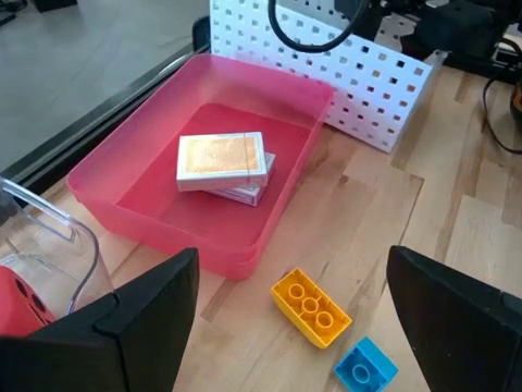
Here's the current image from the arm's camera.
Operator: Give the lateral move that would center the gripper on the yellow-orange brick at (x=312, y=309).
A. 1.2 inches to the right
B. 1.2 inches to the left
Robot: A.
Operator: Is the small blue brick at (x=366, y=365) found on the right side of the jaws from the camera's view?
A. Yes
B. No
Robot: A.
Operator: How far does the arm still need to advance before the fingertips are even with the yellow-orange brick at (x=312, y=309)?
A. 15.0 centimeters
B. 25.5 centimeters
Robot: A.
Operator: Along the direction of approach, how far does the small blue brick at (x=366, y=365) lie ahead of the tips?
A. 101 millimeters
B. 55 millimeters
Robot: A.
